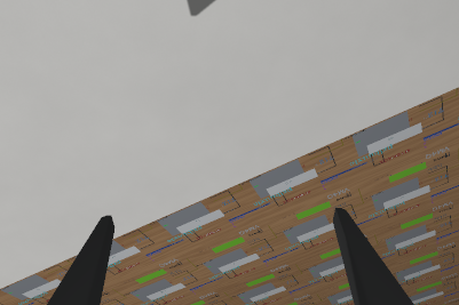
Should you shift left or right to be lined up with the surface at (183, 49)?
Left

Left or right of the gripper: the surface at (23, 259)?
Left

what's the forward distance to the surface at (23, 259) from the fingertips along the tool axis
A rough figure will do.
~12 centimeters

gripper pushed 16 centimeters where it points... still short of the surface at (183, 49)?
No

